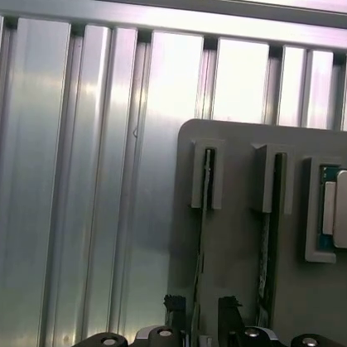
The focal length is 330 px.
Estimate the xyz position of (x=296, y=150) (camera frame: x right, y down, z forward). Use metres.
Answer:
(0.072, -0.013, 0.187)

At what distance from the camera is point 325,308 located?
0.18 metres

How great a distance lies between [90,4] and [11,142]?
95mm

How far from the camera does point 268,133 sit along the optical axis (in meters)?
0.19

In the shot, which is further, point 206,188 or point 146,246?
point 146,246

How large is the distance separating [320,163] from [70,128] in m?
0.14

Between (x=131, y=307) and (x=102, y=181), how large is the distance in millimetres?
76

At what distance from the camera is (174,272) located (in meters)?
0.19

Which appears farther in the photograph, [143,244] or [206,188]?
[143,244]

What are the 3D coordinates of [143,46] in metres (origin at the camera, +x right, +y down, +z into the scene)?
(-0.018, -0.077, 0.201)

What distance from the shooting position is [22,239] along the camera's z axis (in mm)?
193

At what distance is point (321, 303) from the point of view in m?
0.18

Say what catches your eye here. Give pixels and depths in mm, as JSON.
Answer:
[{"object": "flat grey plastic holder", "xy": [242, 257], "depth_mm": 183}, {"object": "long narrow ram", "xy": [208, 182], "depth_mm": 166}, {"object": "twin board", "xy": [278, 198], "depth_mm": 161}, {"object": "ribbed silver metal counter", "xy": [46, 189], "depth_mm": 194}]

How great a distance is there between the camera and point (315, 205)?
17.5 centimetres

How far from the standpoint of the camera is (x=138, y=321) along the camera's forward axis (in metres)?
0.19

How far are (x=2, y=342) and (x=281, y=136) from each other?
0.20 meters

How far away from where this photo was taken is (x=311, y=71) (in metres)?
0.20

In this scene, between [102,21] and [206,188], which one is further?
[102,21]
